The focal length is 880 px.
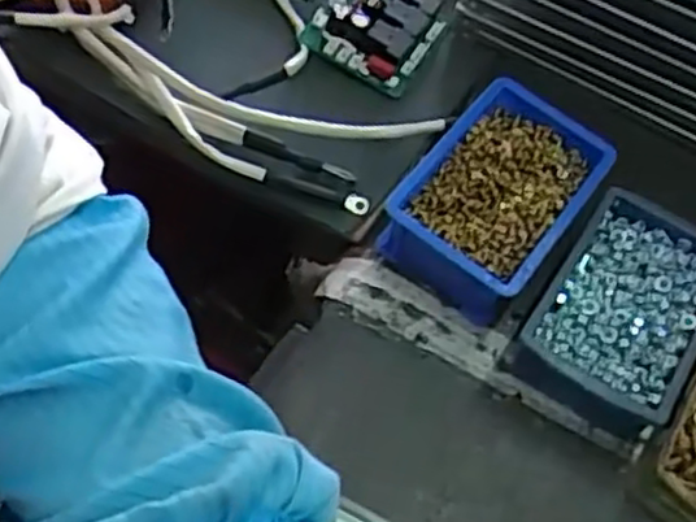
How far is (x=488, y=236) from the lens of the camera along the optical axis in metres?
0.552

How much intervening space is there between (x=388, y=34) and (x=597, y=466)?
1.111 ft

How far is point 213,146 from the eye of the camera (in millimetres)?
613

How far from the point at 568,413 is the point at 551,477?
0.141 ft

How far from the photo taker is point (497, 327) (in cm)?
57.3

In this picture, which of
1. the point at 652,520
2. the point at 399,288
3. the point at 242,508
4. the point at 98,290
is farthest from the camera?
the point at 399,288

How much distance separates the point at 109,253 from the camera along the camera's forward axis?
311 mm

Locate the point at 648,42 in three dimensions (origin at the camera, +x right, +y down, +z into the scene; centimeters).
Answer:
(21.3, -15.5, 62.6)

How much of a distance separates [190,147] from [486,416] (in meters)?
0.274

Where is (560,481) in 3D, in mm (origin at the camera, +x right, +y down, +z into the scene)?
(126, 131, 524)

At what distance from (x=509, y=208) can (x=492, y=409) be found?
12.6 centimetres

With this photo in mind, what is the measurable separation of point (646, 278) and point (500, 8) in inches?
9.20

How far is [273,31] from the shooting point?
0.696 meters

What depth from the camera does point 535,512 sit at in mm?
508

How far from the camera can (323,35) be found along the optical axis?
2.183 feet

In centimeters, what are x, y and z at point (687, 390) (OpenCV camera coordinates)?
(20.1, 7.6, 52.2)

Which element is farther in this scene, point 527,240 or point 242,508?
point 527,240

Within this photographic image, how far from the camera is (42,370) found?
0.932 feet

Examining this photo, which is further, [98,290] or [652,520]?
[652,520]

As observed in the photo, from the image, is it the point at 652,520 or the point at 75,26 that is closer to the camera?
the point at 652,520

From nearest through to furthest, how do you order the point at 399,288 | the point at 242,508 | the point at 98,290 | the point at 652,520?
the point at 242,508 < the point at 98,290 < the point at 652,520 < the point at 399,288

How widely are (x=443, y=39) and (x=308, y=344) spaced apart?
0.284 metres

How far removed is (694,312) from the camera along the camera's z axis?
545 mm
